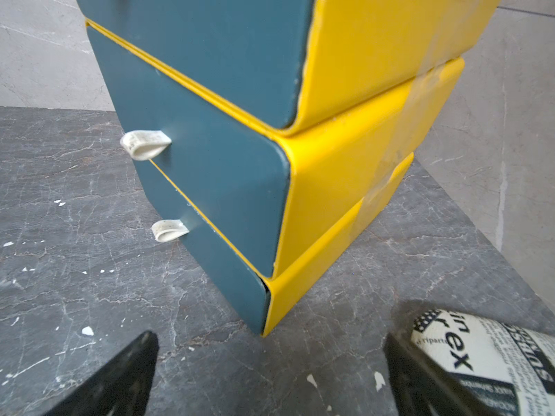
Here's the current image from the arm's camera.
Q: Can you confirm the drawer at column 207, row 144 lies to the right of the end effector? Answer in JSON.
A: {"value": false}
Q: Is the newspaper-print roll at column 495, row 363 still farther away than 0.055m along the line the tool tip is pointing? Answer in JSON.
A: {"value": false}
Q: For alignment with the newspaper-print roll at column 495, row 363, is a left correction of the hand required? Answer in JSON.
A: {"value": false}
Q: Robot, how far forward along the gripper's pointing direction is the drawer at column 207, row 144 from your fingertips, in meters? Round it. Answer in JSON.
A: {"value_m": 0.04}
